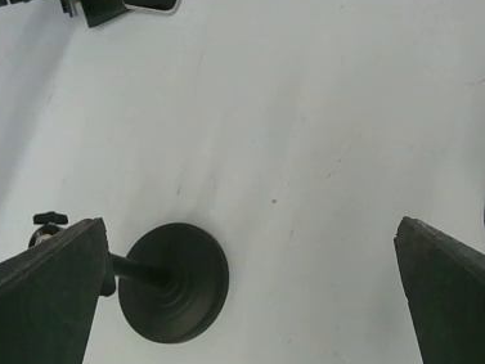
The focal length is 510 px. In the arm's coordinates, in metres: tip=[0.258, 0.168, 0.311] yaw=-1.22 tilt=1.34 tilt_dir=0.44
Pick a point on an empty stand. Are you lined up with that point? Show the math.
Empty stand: pixel (174, 299)
Going straight down, the gripper lands at: (390, 337)
Gap right in the image ≈ -0.187 m
Gap up in the image ≈ 0.041 m
Image right, in the arm's axes = (cos(yaw), sin(yaw)) = (cos(-1.22), sin(-1.22)) = (0.344, -0.939)
Image up, in the arm's axes = (-sin(yaw), cos(yaw)) = (0.939, 0.344)
Move = gap right · image right + gap up · image up = -0.187 · (0.344, -0.939) + 0.041 · (0.939, 0.344) = (-0.026, 0.190) m
Target = tip + move = (0.258, 0.168) + (-0.026, 0.190) = (0.232, 0.358) m
Length of the move = √((-0.026)² + 0.190²) = 0.192 m
Lined up (within 0.02 m)? 0.192 ≥ 0.02, so no
